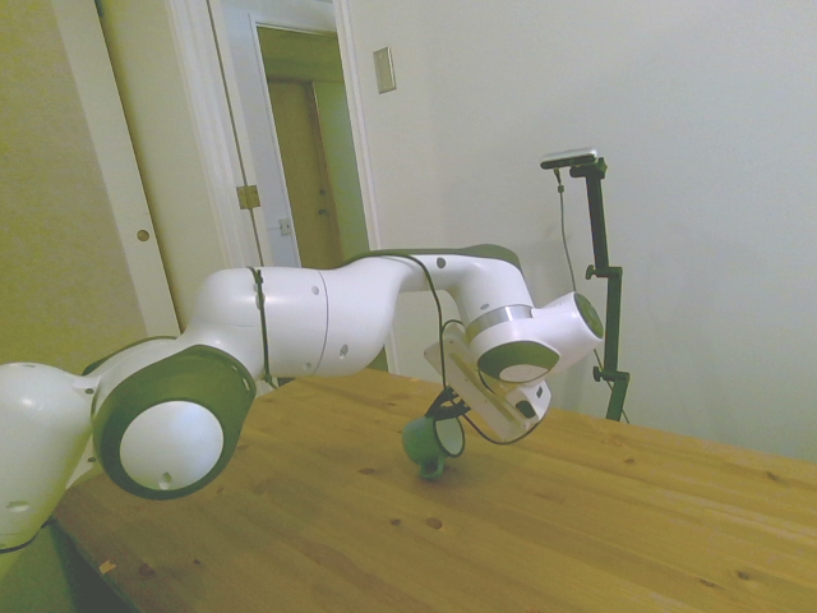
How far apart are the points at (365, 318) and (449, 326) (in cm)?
30.8
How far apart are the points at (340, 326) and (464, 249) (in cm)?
24.3
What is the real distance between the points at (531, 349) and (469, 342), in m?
0.075
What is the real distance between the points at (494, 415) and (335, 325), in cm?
40.5
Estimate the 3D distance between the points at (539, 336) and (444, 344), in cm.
19.3
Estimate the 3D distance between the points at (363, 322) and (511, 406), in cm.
35.2
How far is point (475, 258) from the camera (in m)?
0.630
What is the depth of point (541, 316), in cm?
60.3
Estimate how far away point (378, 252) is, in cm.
55.1
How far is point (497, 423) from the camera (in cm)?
77.0
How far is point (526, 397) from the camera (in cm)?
70.2
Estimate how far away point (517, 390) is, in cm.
69.7
